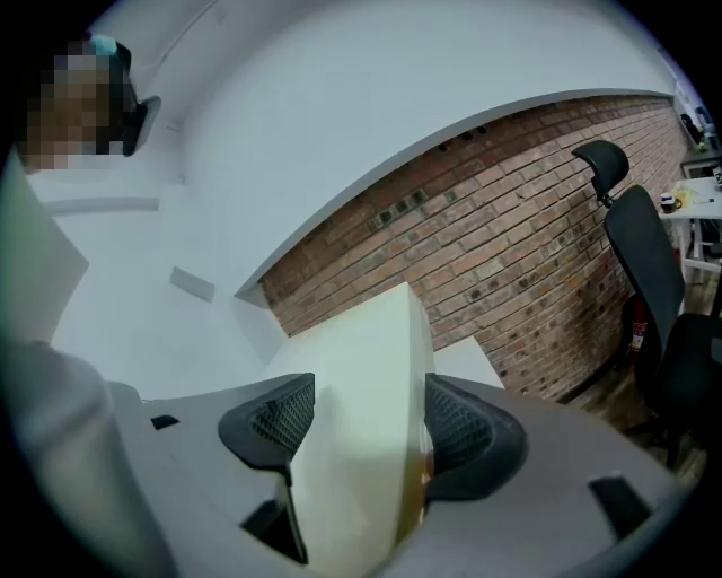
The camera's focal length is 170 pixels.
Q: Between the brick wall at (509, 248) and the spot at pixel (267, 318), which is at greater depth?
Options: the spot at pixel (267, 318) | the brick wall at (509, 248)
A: the spot at pixel (267, 318)
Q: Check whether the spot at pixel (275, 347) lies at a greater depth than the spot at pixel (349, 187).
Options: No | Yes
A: Yes
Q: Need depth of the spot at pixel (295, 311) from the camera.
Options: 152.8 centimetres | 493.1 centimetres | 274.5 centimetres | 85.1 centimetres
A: 85.1 centimetres
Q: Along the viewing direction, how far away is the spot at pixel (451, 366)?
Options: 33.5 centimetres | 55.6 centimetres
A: 55.6 centimetres
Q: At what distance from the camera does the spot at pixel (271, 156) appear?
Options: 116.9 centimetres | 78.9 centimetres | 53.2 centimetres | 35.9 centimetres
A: 53.2 centimetres
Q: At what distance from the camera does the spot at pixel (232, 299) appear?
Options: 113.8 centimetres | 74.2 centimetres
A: 74.2 centimetres
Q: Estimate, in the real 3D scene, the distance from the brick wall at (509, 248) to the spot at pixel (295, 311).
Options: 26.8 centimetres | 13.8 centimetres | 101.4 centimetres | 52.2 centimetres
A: 101.4 centimetres
